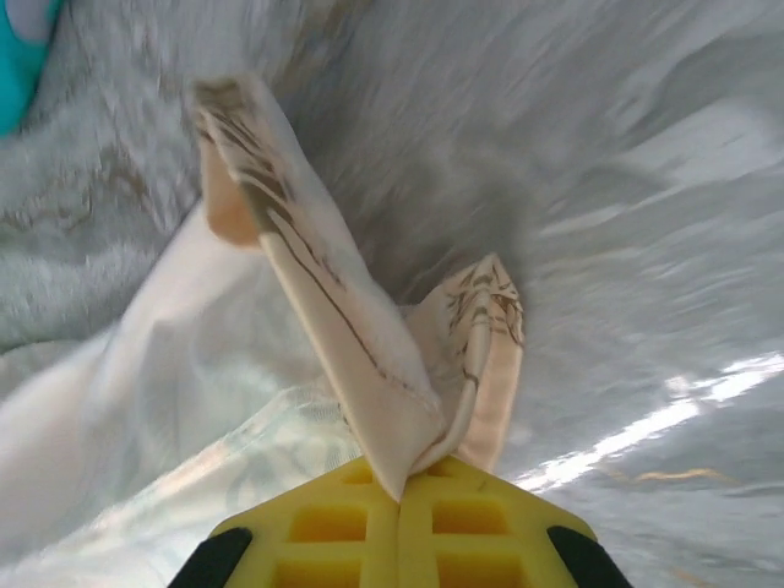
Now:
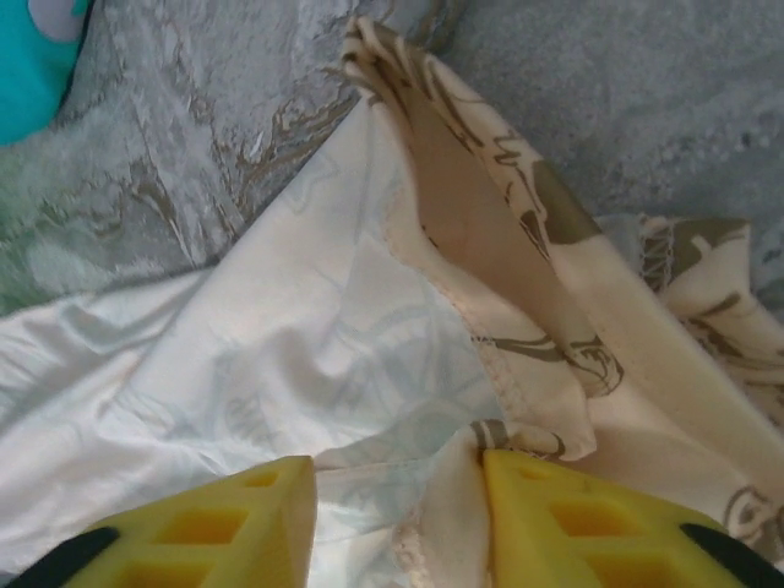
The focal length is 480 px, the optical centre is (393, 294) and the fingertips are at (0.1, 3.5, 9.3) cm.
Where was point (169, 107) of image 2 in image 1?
[139, 88]
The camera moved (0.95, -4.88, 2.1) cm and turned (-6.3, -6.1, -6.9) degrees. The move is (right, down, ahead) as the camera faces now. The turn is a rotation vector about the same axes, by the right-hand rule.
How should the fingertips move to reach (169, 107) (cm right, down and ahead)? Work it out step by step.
Same point in image 1: (139, 88)
Lens distortion: small
Without the rotation = (139, 88) rotated by (6.3, 6.1, 6.9) degrees = (218, 7)
Parallax in y = 7 - 107 = -100 px
Pixels from centre = 7 - 294 = -287 px
Depth = (focal length * move down - pixels from centre * move ahead) / parallax = (480 * (-4.88) - (-287) * 2.1) / (-100) = (-2342.4 - (-602.7)) / (-100) = -1739.7 / (-100) = 17.4 cm
Right of the camera = (x - centre x) * depth / focal length = (169 - 393) * 17.4 / 480 = -8.1 cm
Down from the camera = (y - centre y) * depth / focal length = (107 - 294) * 17.4 / 480 = -6.8 cm
Offset = (right, down, depth) - fingertips = (-8.1, -6.8, 17.4) - (0.1, 3.5, 9.3) = (-8.2, -10.3, 8.1) cm
Would the fingertips close on that exact spot? no
